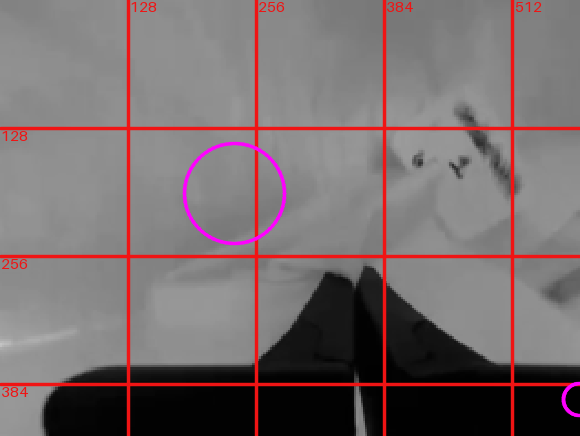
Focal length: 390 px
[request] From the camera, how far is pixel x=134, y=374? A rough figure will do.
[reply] 4 centimeters
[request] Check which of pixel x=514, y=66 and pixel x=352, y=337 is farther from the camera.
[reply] Pixel x=514, y=66
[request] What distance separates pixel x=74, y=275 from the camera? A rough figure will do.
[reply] 18 centimeters
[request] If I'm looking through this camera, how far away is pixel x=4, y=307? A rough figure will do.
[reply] 18 centimeters
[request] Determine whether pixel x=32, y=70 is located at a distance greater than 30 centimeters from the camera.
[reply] No
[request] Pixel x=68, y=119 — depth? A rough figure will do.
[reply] 17 centimeters
